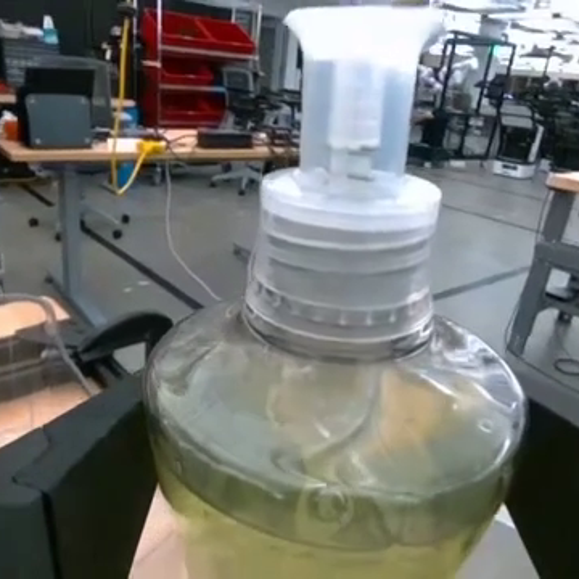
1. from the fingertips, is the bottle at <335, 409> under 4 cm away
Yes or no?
Yes.
